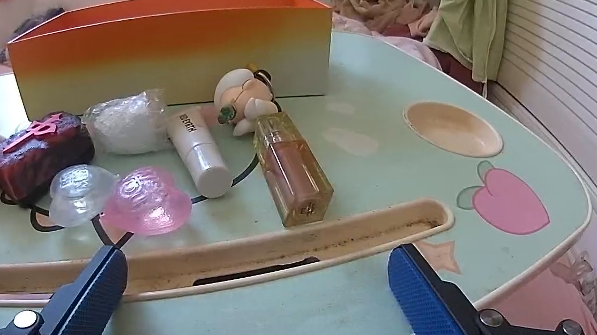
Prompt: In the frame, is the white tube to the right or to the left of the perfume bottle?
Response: left

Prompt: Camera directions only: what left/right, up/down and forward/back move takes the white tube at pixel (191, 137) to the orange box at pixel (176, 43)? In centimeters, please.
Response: left 2, up 7, forward 4

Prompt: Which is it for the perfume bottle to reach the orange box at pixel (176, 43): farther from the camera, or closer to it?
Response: farther

